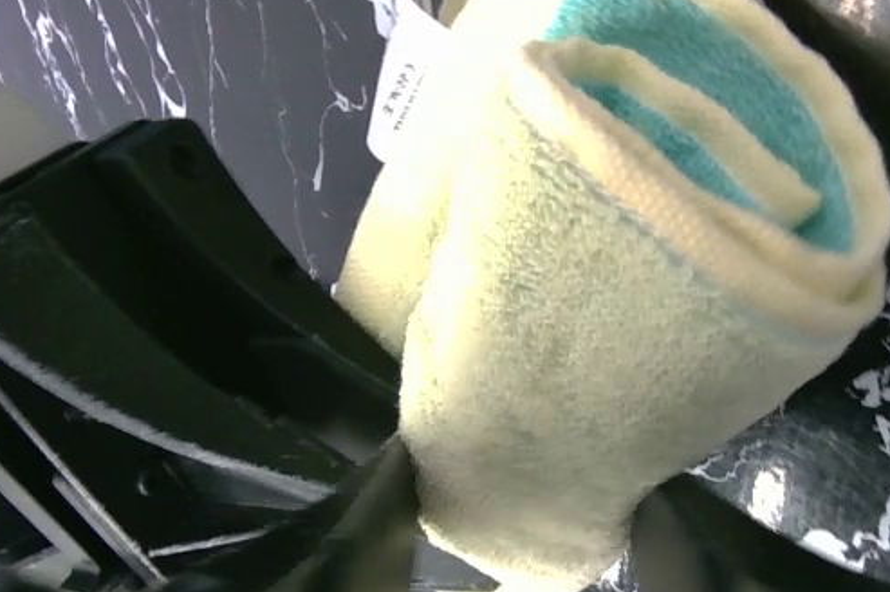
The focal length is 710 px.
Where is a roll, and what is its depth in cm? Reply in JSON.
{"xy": [632, 318], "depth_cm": 9.1}
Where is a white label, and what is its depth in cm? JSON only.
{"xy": [401, 91], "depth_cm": 17.6}
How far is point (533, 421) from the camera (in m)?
0.11
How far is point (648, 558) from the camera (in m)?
0.12
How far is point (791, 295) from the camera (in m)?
0.08
